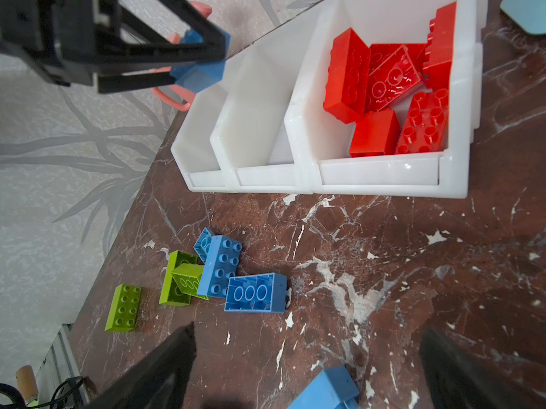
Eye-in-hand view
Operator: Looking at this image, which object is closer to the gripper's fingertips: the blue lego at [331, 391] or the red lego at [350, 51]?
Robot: blue lego
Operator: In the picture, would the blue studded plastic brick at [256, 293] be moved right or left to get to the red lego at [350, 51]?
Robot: right
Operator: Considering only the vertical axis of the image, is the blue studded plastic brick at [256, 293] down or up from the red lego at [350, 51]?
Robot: down
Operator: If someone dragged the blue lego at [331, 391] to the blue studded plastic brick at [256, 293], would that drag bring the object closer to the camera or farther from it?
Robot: farther
